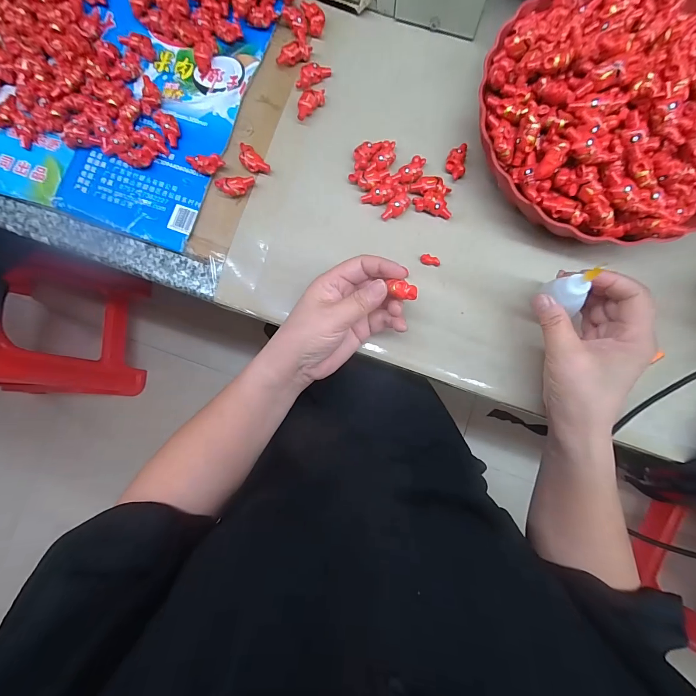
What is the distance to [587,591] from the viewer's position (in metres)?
0.247

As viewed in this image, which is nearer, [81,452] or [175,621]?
[175,621]

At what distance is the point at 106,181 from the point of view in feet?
1.108

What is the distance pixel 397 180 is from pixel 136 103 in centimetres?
27.4

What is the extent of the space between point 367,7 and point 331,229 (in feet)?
0.793

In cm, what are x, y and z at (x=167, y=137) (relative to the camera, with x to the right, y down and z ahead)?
(-18.2, -21.1, 33.4)

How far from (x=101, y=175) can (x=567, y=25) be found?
456 mm

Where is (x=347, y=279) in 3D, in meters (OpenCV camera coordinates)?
(0.000, -0.058, 0.278)

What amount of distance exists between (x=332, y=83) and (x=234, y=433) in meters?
0.363

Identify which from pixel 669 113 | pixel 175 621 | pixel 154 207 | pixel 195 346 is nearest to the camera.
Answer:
pixel 175 621

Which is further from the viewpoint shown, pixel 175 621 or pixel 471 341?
pixel 471 341

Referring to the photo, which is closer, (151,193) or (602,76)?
(602,76)

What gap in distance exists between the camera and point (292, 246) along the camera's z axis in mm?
331

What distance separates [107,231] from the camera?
34.2 centimetres

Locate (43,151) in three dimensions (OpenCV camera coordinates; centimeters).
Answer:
(-31.5, -20.3, 34.4)

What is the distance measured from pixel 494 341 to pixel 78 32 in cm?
51.9

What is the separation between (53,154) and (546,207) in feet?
1.577

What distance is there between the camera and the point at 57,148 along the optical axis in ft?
1.128

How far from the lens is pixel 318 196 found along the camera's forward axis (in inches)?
13.07

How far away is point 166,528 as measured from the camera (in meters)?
0.245

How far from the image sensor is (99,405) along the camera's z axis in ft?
4.123

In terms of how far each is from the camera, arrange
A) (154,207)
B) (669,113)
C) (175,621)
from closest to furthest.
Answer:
(175,621) → (669,113) → (154,207)

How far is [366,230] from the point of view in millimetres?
332
